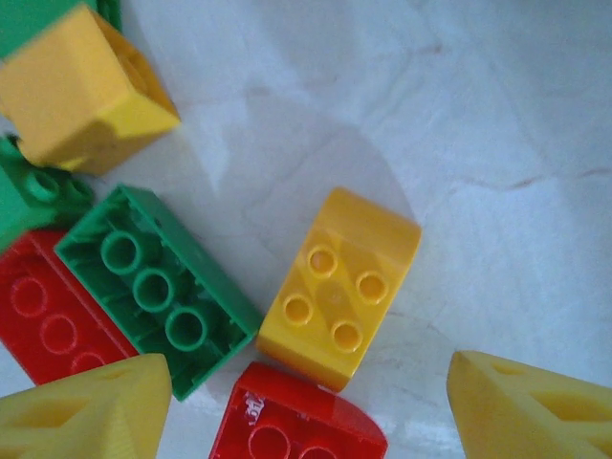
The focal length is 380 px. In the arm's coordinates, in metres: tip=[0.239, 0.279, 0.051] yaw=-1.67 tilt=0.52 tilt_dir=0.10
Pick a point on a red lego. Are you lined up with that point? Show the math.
Red lego: at (279, 416)
Spot straight below the gripper: (315, 351)
Gap right in the image ≈ -0.011 m
Gap up in the image ≈ -0.020 m
Image right, in the arm's axes = (cos(yaw), sin(yaw)) = (cos(-1.67), sin(-1.67)) = (-0.099, -0.995)
Image up, in the arm's axes = (-sin(yaw), cos(yaw)) = (0.995, -0.099)
Move = gap right × image right + gap up × image up = -0.011 × (-0.099, -0.995) + (-0.020) × (0.995, -0.099) = (-0.019, 0.013) m
New position = tip + move = (0.239, 0.279) + (-0.019, 0.013) = (0.220, 0.292) m
Length of the move = √((-0.019)² + 0.013²) = 0.023 m
Lined up (within 0.02 m)? 0.023 ≥ 0.02, so no
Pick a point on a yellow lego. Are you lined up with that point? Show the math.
Yellow lego: at (356, 255)
Spot straight below the gripper: (315, 351)
Gap right in the image ≈ 0.012 m
Gap up in the image ≈ 0.028 m
Image right, in the arm's axes = (cos(yaw), sin(yaw)) = (cos(-1.67), sin(-1.67)) = (-0.099, -0.995)
Image up, in the arm's axes = (-sin(yaw), cos(yaw)) = (0.995, -0.099)
Move = gap right × image right + gap up × image up = 0.012 × (-0.099, -0.995) + 0.028 × (0.995, -0.099) = (0.027, -0.015) m
New position = tip + move = (0.239, 0.279) + (0.027, -0.015) = (0.266, 0.264) m
Length of the move = √(0.027² + (-0.015)²) = 0.031 m
Lined up (within 0.02 m)? 0.031 ≥ 0.02, so no
